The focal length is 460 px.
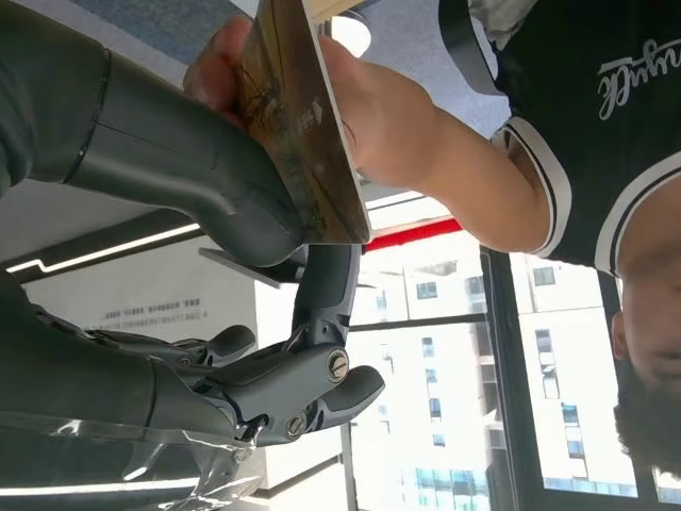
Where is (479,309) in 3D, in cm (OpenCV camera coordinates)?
(109.3, 43.0, 374.1)

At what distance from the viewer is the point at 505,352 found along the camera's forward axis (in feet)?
10.014

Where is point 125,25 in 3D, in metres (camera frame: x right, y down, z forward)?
(-0.793, -0.848, 1.622)

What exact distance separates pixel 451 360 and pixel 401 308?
0.588 m

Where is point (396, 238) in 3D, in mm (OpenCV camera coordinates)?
(190, -57, 1619)

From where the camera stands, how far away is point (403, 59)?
2.131 m

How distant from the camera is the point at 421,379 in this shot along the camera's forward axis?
3805mm

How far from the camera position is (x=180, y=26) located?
1.675 meters

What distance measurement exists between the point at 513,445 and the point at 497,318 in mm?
798

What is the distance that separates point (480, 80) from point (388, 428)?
132.76 inches

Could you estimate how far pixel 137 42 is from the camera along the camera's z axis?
172.9cm

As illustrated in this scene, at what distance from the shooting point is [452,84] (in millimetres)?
2426

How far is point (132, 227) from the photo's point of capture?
381.7cm

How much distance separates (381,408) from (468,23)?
136.61 inches

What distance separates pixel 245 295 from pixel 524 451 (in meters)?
2.026

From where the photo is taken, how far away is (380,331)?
4.014m

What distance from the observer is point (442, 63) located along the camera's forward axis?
2.213 meters

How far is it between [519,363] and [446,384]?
2.780 feet
